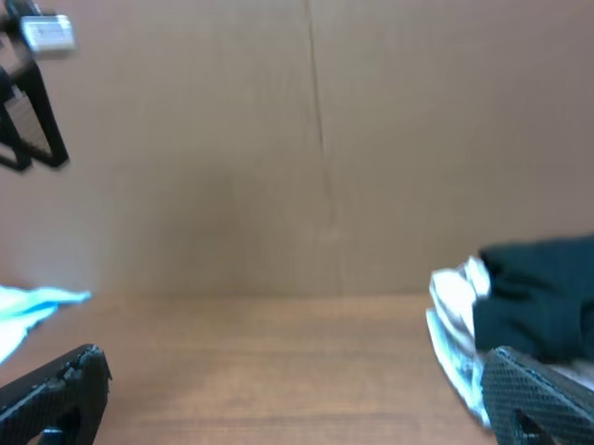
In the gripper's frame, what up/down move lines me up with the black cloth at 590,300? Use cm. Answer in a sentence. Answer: Shift 11.4 cm down.
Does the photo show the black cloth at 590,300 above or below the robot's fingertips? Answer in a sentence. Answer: In the photo, the black cloth at 590,300 is above the robot's fingertips.
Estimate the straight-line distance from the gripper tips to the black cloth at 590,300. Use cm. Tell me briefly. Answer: Estimated at 31.6 cm.
